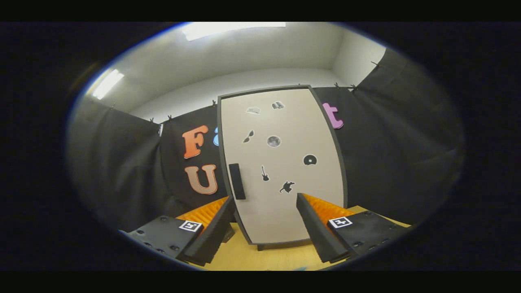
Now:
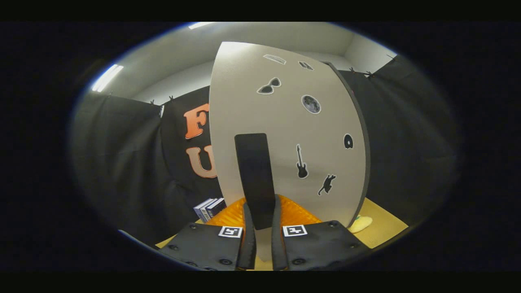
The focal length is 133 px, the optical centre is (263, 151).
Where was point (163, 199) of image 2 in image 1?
[163, 213]
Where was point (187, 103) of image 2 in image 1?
[185, 124]
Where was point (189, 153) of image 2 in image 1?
[187, 171]
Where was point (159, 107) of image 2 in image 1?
[158, 126]
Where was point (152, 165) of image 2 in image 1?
[152, 181]
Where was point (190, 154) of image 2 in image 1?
[189, 173]
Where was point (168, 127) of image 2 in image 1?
[167, 146]
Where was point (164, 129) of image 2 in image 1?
[164, 147]
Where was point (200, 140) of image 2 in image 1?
[197, 160]
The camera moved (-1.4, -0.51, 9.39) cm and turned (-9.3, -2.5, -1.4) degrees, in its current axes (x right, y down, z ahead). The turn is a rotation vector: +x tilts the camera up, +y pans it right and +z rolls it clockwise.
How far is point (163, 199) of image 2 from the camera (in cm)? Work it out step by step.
Same point in image 1: (163, 213)
Lens distortion: too large to triangulate
Depth ≈ 81.5 cm
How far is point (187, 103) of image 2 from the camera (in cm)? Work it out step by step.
Same point in image 1: (185, 124)
Lens distortion: too large to triangulate
Depth ≈ 100.5 cm
